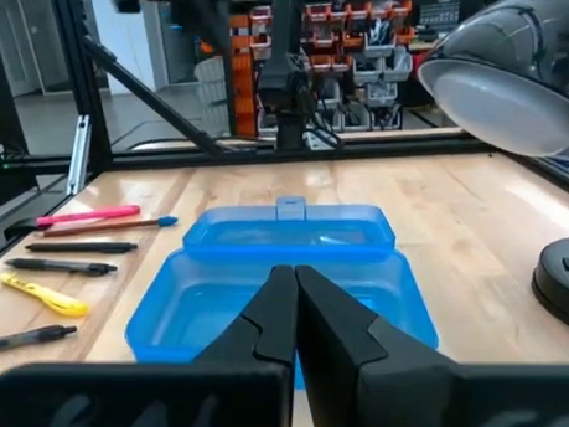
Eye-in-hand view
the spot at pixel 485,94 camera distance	251 millimetres
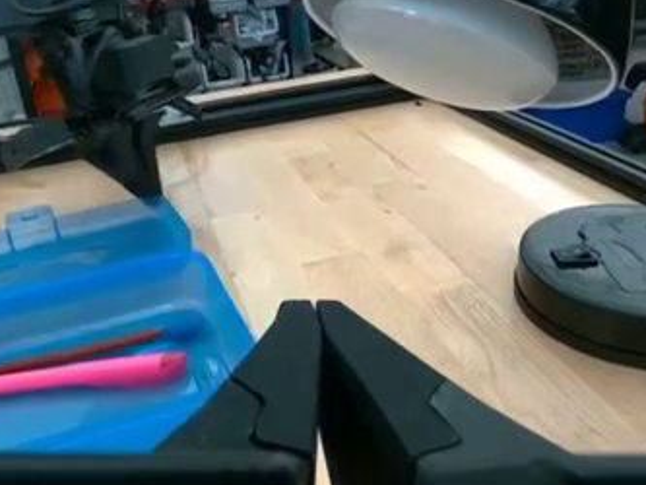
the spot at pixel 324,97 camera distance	728 millimetres
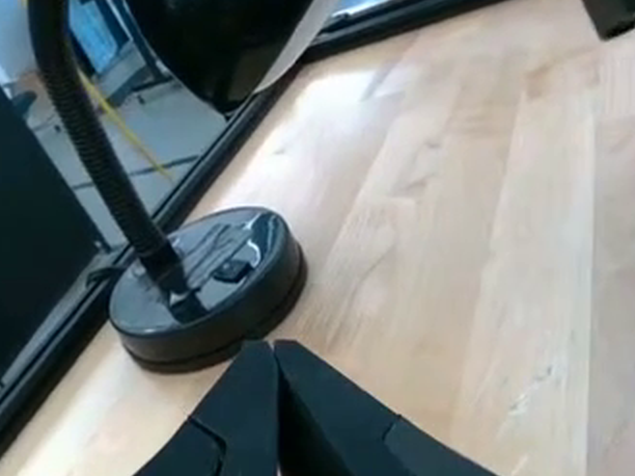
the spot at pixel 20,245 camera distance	2085 millimetres
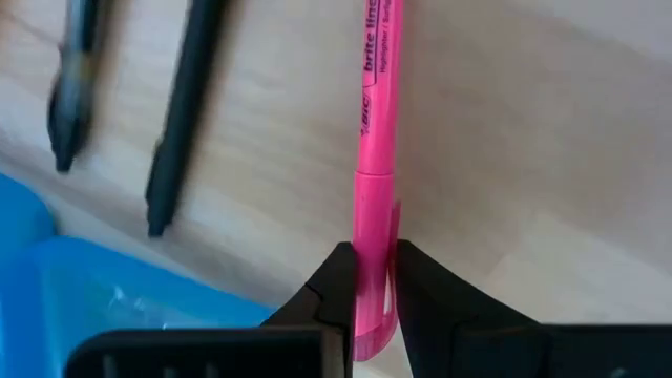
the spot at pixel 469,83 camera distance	96 millimetres
